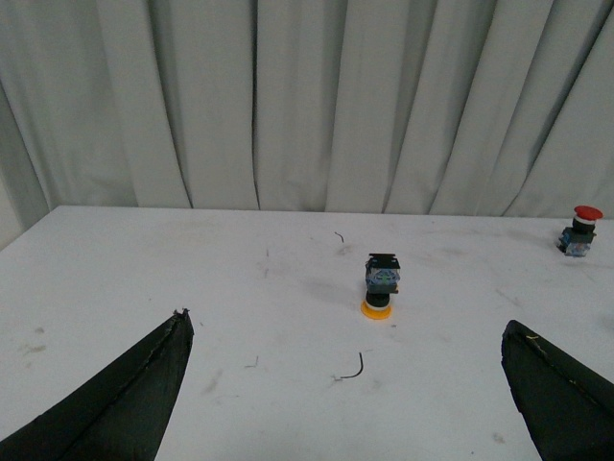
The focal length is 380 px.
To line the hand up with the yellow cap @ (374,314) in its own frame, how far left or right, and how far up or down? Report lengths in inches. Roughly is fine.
Move 3 in right and 10 in down.
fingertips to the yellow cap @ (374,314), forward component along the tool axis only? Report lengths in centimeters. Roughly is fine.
28 cm ahead.
